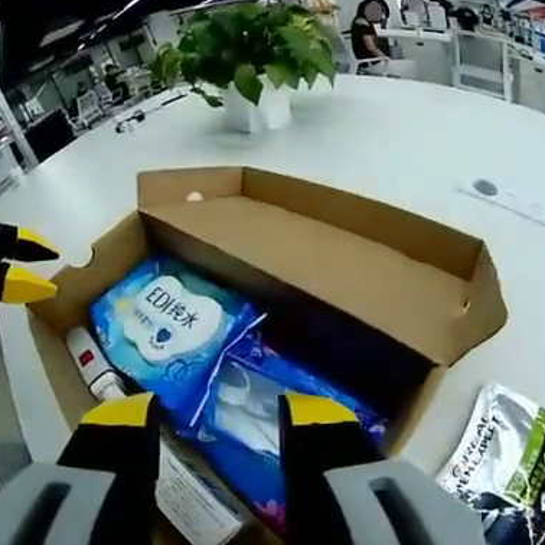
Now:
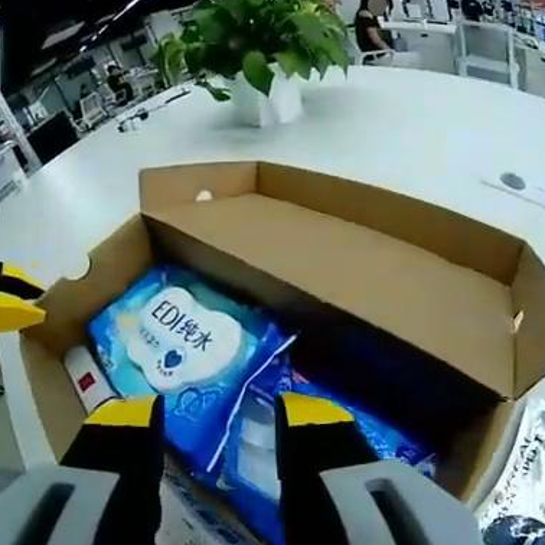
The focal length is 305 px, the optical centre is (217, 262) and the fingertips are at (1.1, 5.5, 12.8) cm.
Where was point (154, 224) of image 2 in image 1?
[150, 220]
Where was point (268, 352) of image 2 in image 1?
[243, 327]
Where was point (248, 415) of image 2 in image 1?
[225, 379]
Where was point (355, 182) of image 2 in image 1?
[331, 188]
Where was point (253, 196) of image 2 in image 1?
[238, 198]
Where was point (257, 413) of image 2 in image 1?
[232, 376]
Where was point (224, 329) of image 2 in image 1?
[207, 310]
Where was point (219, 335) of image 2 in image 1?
[204, 315]
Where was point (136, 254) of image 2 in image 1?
[133, 246]
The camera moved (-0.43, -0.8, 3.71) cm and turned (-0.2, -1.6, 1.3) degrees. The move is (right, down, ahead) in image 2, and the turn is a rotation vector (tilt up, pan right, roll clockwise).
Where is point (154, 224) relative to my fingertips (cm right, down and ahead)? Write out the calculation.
In image 1: (150, 220)
Lens distortion: small
Without the rotation = (150, 220) rotated by (0.2, 1.6, -1.3) degrees = (158, 221)
Parallax in x = 158 - 154 = 4 px, too small to triangulate
Estimated depth: about 25.0 cm
Right of the camera: about -5.3 cm
Down from the camera: about -3.2 cm
Offset = (right, down, depth) - fingertips = (-5.3, -3.2, 25.0) - (1.1, 5.5, 12.8) = (-6.4, -8.7, 12.2) cm
Between the fingers? no
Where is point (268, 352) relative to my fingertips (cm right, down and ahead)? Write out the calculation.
In image 1: (243, 327)
Lens distortion: too large to triangulate
Estimated depth: about 16.1 cm
Right of the camera: about 2.8 cm
Down from the camera: about 4.9 cm
Offset = (right, down, depth) - fingertips = (2.8, 4.9, 16.1) - (1.1, 5.5, 12.8) = (1.7, -0.6, 3.3) cm
Between the fingers? no
